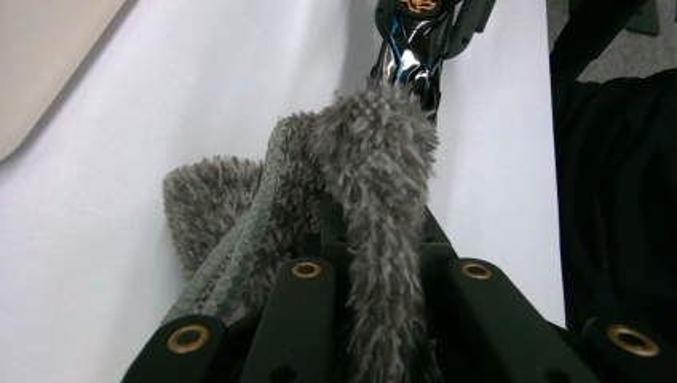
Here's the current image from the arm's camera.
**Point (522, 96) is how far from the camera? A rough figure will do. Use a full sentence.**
The z-distance from the camera to point (522, 96) is 22cm.

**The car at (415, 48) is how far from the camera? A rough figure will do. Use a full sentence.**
The z-distance from the camera to the car at (415, 48) is 15cm.

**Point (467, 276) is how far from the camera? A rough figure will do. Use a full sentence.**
The z-distance from the camera to point (467, 276) is 7cm.

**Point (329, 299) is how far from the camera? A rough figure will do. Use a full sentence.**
The z-distance from the camera to point (329, 299) is 6cm.

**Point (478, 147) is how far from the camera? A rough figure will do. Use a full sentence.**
The z-distance from the camera to point (478, 147) is 21cm.

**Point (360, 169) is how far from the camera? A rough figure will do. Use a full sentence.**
The z-distance from the camera to point (360, 169) is 8cm.

